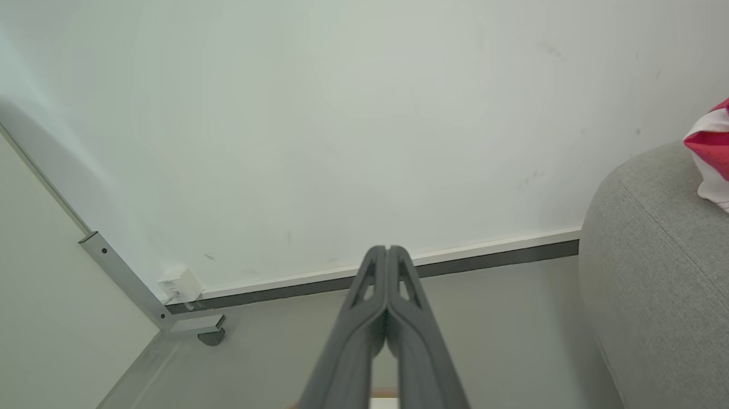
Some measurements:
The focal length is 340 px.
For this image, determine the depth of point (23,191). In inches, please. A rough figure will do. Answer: around 28 inches
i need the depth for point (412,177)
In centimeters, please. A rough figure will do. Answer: around 70 centimeters
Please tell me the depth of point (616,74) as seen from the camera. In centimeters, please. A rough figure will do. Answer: around 53 centimeters
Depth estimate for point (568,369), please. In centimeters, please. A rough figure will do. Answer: around 50 centimeters
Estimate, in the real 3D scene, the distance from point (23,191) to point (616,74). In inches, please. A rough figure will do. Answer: around 45 inches
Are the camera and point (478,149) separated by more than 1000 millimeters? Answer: no
